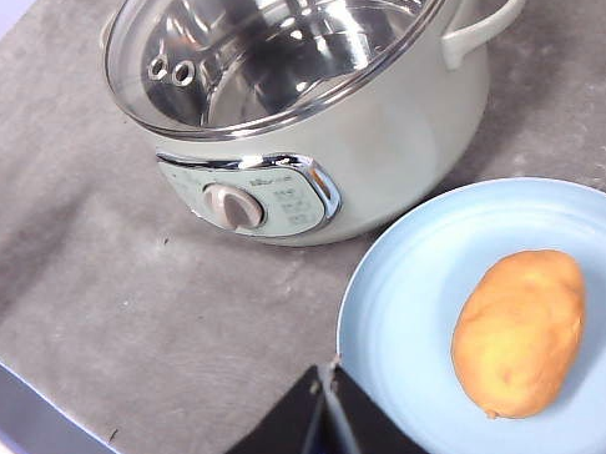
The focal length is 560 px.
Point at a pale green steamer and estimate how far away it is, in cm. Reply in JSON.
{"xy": [378, 137], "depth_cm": 32.6}
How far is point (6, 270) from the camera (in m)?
0.529
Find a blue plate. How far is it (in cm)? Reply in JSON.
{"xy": [403, 298], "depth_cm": 37.3}
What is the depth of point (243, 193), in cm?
34.3
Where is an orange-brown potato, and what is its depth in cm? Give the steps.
Pixel: (518, 331)
Endpoints: (490, 417), (546, 249)
Apparent size = sqrt((546 - 490)^2 + (417 - 249)^2) = 177 px
Physical size: about 9.4 cm
Distance = focal length * physical size / apparent size = 560 * 9.4 / 177 = 29.7 cm
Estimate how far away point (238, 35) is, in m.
0.453
